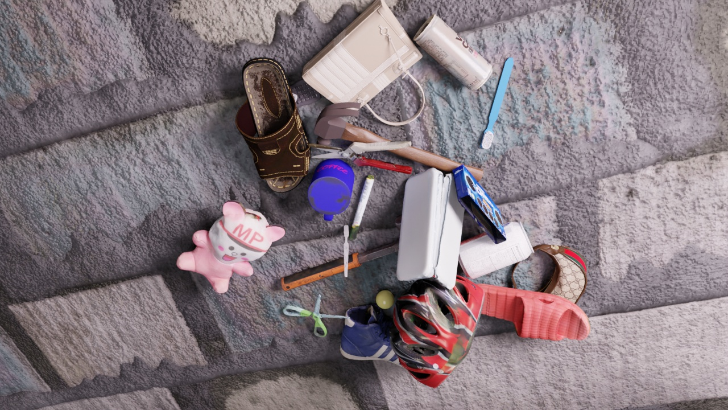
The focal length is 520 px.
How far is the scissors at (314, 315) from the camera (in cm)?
114.7
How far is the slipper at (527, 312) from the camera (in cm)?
106.6
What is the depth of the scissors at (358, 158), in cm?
94.9
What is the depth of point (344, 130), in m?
0.94
